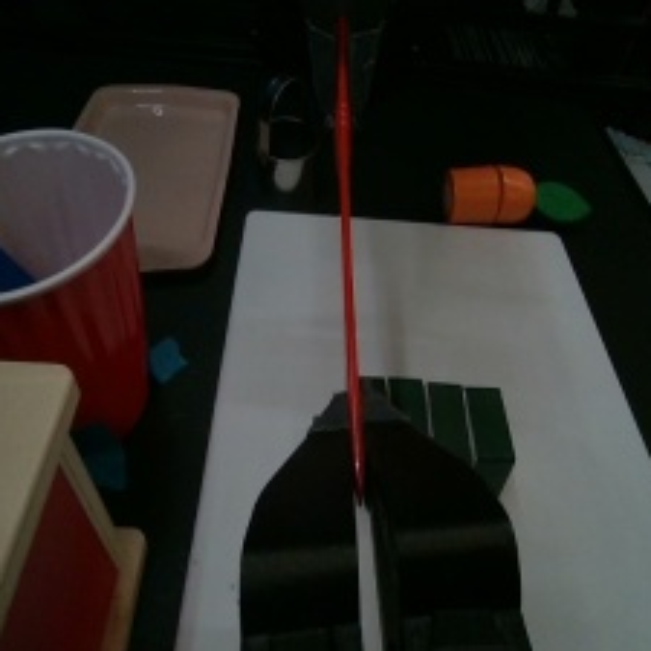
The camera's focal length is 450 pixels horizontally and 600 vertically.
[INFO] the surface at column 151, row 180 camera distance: 41 centimetres.
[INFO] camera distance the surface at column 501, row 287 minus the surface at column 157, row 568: 13 centimetres.
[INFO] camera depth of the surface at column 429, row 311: 33 centimetres.
